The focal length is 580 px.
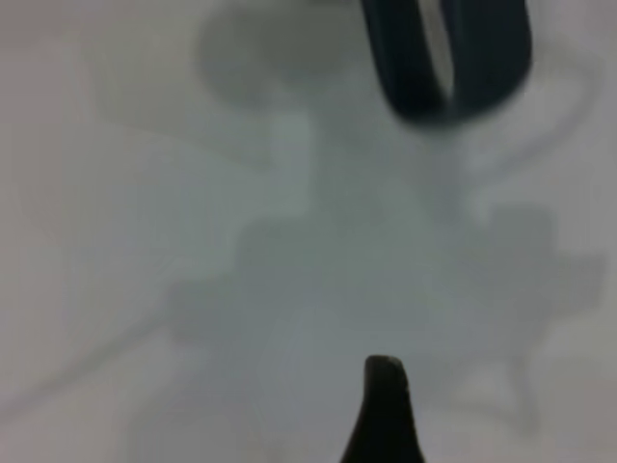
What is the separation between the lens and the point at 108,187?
18.3 cm

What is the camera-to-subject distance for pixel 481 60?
189mm

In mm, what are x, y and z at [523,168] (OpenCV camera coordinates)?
(77, -24, 206)

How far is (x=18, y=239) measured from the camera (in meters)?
0.18

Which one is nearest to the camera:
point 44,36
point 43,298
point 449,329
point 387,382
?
point 387,382

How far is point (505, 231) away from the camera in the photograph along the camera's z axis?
212mm

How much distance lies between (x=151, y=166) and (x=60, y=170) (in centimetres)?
2.7

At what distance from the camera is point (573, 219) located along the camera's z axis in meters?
0.21

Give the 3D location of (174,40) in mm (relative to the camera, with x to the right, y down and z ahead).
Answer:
(-38, -58, 175)

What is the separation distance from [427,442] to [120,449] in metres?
0.12

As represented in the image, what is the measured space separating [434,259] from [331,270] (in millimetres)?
38

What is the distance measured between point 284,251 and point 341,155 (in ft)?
0.12

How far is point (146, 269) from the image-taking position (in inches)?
7.57

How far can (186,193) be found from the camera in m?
0.19

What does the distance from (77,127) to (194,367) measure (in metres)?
0.09

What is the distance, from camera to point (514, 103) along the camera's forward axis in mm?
199

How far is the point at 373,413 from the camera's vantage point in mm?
101

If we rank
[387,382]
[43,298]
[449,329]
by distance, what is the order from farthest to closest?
[449,329]
[43,298]
[387,382]

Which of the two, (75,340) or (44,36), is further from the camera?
(75,340)

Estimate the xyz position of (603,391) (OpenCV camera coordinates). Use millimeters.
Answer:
(122, 63, 241)

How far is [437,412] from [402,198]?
0.288 feet

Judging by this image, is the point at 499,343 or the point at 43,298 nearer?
the point at 43,298
